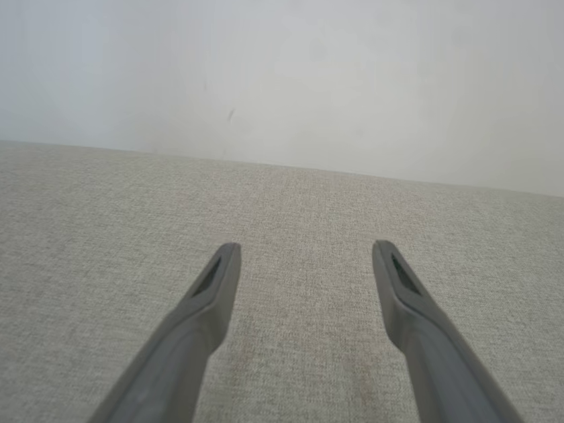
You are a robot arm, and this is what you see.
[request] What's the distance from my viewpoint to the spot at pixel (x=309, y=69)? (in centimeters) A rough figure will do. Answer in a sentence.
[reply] The distance from the camera to the spot at pixel (x=309, y=69) is 44 centimeters.
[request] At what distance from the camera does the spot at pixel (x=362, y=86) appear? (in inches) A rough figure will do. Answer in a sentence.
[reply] The distance from the camera to the spot at pixel (x=362, y=86) is 17 inches.
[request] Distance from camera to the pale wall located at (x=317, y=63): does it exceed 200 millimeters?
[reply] yes
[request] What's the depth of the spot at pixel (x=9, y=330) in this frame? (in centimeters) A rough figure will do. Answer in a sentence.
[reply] From the viewpoint of this photo, the spot at pixel (x=9, y=330) is 15 centimeters away.
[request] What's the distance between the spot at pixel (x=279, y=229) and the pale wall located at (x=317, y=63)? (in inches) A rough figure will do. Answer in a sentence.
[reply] The 3D distance between the spot at pixel (x=279, y=229) and the pale wall located at (x=317, y=63) comes to 11 inches.
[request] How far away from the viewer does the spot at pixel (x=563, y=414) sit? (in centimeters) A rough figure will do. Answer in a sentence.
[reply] From the lens, the spot at pixel (x=563, y=414) is about 12 centimeters away.
